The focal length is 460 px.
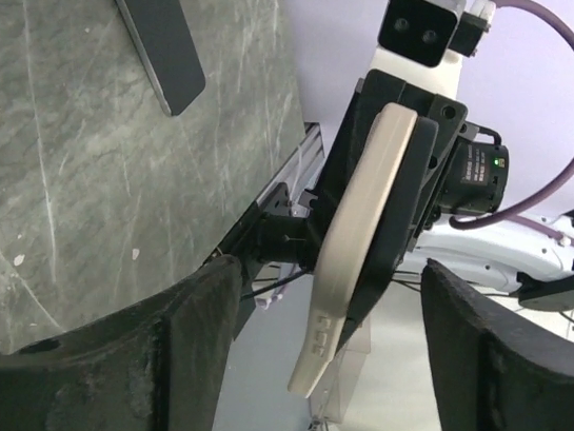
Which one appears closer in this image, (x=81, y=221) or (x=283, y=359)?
(x=81, y=221)

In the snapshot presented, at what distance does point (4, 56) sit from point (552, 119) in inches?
27.29

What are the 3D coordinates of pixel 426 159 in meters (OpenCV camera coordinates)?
(0.044, -0.018, 0.139)

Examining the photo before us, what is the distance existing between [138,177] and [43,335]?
14.5 cm

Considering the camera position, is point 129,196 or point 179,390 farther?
point 129,196

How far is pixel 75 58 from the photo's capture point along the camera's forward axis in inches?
13.71

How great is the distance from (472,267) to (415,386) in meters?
1.005

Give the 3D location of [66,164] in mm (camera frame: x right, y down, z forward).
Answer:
(-156, -36, 348)

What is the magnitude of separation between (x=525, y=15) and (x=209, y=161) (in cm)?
48.5

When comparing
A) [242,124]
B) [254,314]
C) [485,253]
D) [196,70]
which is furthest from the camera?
[254,314]

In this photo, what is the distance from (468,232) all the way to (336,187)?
0.690 feet

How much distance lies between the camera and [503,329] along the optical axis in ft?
0.269

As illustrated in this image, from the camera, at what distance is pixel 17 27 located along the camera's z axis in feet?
1.013

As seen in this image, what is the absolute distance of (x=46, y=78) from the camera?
0.329m

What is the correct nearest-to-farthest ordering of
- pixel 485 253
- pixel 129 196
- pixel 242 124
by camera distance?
1. pixel 129 196
2. pixel 485 253
3. pixel 242 124

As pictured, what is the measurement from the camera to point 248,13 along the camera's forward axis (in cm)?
57.6

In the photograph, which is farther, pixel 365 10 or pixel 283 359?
pixel 283 359

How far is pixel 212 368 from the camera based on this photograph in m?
0.123

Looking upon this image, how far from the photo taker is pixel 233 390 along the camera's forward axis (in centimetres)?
59.7

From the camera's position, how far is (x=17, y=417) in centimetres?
5.7

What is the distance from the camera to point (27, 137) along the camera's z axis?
32.0cm

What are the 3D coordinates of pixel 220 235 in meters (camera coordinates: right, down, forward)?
(-0.075, 0.023, 0.547)

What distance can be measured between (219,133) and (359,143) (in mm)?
316
